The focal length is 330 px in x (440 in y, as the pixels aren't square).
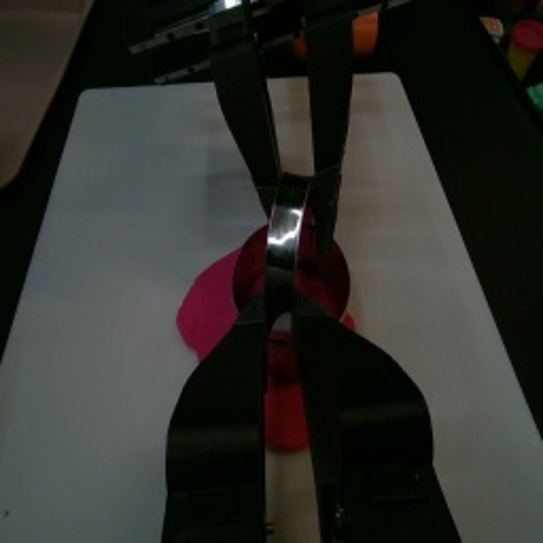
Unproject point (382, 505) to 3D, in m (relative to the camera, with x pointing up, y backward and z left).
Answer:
(-0.036, -0.067, -0.023)

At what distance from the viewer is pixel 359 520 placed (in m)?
0.068

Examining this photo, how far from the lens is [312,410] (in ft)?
0.385

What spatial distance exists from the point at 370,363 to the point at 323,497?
0.115 feet

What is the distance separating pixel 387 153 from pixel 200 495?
0.719 ft

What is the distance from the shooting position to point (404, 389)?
0.079 m

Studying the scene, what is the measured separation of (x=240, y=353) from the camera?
0.104 meters

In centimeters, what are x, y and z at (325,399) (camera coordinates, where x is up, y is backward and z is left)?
(-2.5, -8.7, -1.4)

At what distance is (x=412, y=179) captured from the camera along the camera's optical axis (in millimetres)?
229

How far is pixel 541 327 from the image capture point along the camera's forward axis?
18.4 cm

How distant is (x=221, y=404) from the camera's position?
0.260 ft

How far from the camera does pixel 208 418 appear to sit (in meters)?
0.075

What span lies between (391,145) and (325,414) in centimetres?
19.5

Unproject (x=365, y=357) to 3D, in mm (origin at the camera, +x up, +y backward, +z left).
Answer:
(-18, -95, -27)

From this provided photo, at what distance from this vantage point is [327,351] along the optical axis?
10.1 cm
